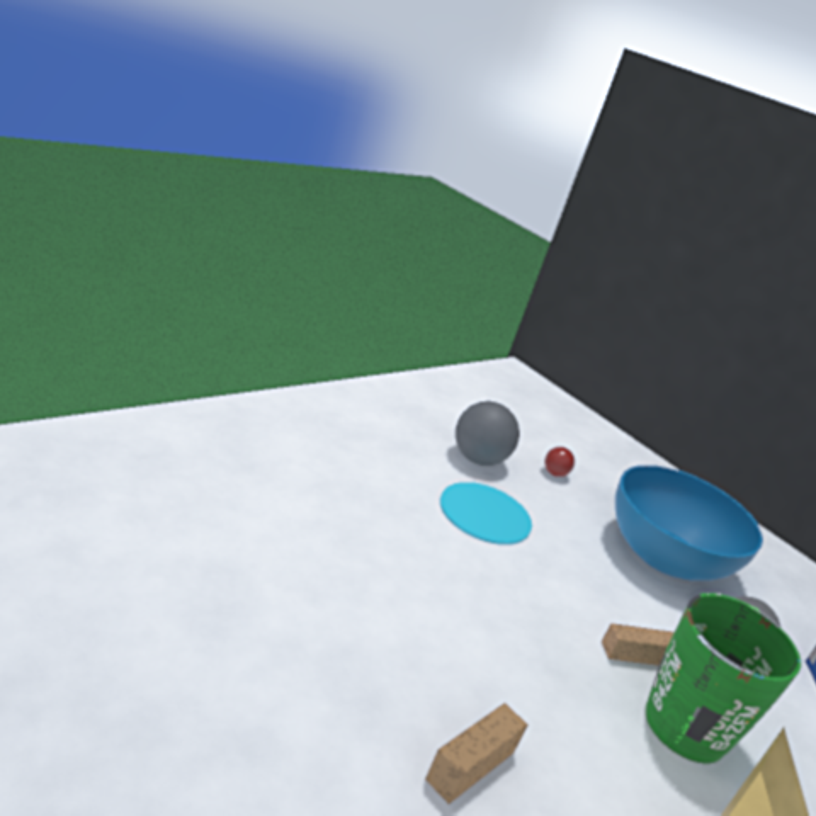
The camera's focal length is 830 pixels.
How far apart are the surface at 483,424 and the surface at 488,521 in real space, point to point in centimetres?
11

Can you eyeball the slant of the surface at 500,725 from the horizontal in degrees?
0

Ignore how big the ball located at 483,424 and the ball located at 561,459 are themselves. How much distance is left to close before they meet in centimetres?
4

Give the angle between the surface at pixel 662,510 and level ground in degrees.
47

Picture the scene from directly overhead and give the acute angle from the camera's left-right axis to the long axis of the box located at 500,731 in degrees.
45

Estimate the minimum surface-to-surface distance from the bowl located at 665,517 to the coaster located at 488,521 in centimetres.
9

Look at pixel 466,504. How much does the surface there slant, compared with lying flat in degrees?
0

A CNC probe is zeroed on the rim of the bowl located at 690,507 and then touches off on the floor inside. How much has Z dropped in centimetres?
6

